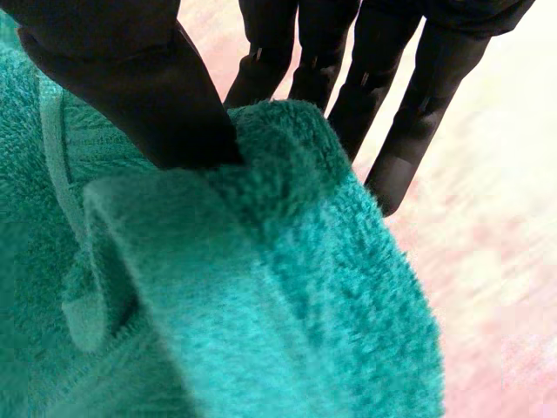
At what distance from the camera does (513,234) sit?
0.543 meters

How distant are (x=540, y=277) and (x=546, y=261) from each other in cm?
2.7

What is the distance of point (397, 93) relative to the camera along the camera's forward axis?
56.9 centimetres

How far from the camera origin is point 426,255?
54.7 cm

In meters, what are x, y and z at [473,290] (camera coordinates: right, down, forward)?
(0.315, 0.134, 0.539)

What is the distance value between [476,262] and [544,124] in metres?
0.253

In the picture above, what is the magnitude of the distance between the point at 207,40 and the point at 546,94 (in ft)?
1.883

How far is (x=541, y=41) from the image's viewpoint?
1.849 feet

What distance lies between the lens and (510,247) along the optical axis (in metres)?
0.542

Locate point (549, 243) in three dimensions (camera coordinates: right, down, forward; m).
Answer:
(0.435, 0.059, 0.539)

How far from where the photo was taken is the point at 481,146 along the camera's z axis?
556 mm

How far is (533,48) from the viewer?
22.18 inches

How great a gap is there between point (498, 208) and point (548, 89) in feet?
0.707

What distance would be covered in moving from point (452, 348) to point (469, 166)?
29.1 centimetres

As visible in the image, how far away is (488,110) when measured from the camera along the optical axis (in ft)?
1.835

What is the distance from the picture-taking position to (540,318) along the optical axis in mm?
531

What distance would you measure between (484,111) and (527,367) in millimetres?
410

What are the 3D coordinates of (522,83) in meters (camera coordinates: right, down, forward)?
(0.408, -0.203, 0.560)
